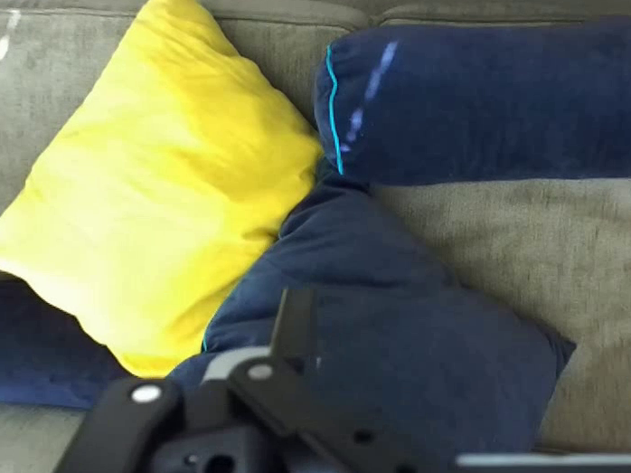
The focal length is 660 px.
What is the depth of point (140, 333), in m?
0.76
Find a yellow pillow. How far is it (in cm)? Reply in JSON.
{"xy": [173, 179], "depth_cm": 72.9}
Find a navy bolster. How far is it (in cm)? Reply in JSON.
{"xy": [516, 102], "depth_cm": 67.5}
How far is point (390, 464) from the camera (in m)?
0.09
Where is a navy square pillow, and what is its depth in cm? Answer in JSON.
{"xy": [362, 247], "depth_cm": 72.0}
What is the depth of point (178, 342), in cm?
74.8
